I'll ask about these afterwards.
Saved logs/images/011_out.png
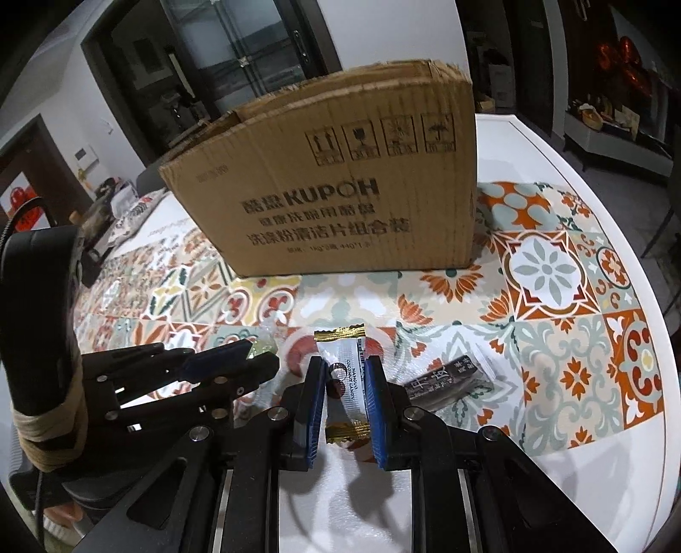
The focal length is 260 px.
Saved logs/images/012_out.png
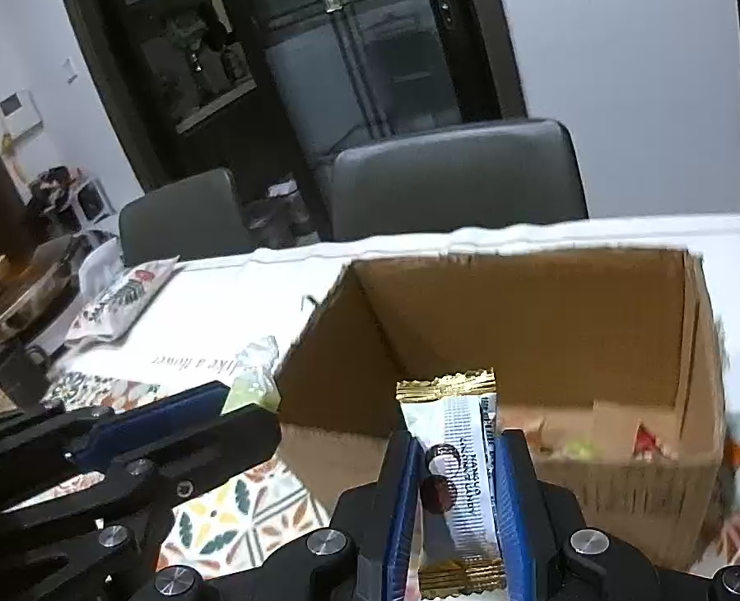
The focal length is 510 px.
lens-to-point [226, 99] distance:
2.37 m.
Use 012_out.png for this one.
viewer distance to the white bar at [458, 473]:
0.11 m.
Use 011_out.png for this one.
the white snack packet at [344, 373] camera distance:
0.12 m.
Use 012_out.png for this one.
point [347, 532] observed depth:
0.09 m.
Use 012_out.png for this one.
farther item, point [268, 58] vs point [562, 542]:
Point [268, 58].
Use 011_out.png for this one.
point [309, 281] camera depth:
0.24 m.
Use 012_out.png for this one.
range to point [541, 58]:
1.12 m.
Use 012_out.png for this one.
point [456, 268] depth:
0.32 m.
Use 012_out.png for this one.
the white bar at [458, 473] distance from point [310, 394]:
0.21 m.
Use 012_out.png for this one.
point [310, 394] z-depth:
0.31 m.
